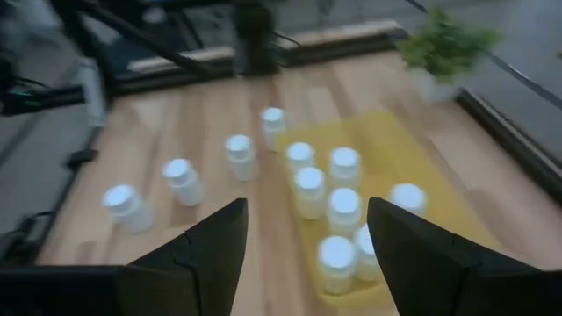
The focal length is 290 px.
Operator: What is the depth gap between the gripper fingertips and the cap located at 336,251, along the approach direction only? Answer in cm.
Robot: ~14.5 centimeters.
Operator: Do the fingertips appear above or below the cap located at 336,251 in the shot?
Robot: Above.
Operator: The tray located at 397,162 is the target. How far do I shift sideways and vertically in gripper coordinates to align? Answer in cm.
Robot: 17.2 centimeters to the right / 10.9 centimeters down.
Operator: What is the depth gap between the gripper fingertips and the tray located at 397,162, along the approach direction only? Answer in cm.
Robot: ~32.9 centimeters.
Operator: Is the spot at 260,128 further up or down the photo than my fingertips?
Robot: Up.
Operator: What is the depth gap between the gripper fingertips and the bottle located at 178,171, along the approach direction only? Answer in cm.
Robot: ~27.3 centimeters.
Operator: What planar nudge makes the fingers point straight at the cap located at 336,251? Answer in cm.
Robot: 4.5 centimeters to the right / 13.5 centimeters down.
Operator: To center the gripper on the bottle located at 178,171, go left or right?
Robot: Left.
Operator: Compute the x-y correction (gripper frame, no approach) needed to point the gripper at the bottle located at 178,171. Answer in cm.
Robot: 15.7 centimeters to the left / 10.0 centimeters down.
